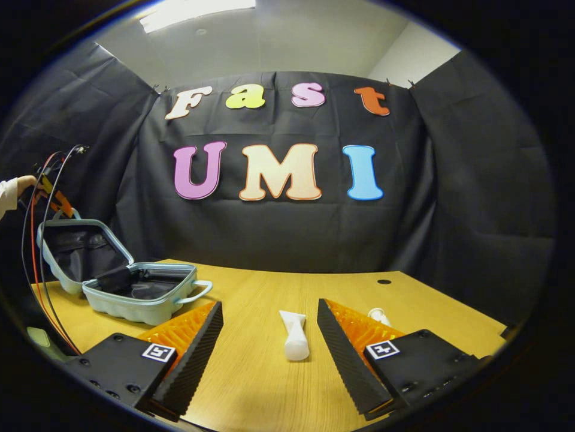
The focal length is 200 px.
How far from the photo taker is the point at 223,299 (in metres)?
0.465

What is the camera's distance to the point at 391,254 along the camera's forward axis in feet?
2.804

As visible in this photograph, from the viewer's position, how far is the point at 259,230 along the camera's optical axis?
2.882ft

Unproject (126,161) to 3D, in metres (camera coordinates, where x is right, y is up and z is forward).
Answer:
(-0.938, 0.385, 0.776)

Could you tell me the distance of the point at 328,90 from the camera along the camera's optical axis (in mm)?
970

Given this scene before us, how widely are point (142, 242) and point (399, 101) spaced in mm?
1955

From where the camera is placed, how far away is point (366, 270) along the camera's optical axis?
2.794 feet

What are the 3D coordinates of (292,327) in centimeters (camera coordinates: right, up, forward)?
(1.4, -22.1, 28.3)

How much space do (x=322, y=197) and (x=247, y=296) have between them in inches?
23.67

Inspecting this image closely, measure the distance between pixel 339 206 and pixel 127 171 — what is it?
1204mm

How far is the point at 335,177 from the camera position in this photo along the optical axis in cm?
89.9

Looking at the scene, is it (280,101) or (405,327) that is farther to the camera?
(280,101)

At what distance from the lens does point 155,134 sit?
2.829 ft

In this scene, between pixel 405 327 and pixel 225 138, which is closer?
pixel 405 327

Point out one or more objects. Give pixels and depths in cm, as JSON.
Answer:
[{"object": "white skin care tube", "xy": [295, 336], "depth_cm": 24.2}]

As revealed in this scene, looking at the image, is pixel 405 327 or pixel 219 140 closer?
pixel 405 327

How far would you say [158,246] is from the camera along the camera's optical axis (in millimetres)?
850

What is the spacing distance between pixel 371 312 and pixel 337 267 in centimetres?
46.9
